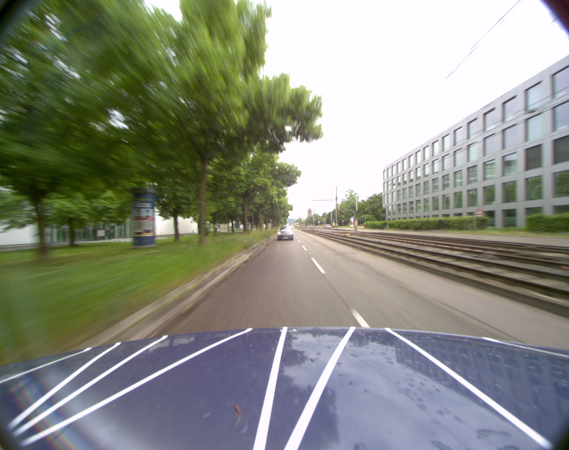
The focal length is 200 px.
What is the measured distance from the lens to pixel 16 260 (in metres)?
11.4

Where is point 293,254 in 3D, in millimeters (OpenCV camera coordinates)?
(468, 1569, 11379)

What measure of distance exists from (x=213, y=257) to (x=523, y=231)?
2812 centimetres

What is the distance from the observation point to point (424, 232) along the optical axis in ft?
102

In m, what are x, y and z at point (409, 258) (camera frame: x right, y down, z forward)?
(5.27, 1.31, 8.51)

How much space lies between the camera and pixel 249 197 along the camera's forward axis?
19.0m

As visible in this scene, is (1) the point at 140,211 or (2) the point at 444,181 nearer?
(1) the point at 140,211

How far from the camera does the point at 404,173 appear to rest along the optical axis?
4863cm

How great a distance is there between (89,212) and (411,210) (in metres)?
55.1

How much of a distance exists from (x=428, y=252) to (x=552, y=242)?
37.8ft

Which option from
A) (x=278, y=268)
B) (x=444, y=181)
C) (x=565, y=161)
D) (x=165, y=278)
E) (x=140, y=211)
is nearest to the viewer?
(x=165, y=278)

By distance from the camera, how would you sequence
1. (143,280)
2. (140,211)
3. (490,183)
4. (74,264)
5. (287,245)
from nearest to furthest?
(143,280) < (74,264) < (140,211) < (287,245) < (490,183)

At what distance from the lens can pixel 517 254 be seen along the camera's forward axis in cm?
982

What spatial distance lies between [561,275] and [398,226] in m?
36.3

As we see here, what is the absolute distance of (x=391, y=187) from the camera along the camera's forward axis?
5572 cm

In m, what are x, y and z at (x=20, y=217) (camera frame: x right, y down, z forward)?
(-20.80, -0.77, 15.71)

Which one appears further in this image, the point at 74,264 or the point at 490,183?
the point at 490,183

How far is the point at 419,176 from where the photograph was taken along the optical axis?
4361 centimetres

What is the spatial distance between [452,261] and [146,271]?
10335mm

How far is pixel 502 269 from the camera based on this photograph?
6183 millimetres

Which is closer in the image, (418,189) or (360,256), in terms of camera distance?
(360,256)

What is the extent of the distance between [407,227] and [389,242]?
80.9ft

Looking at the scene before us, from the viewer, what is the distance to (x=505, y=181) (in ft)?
85.0
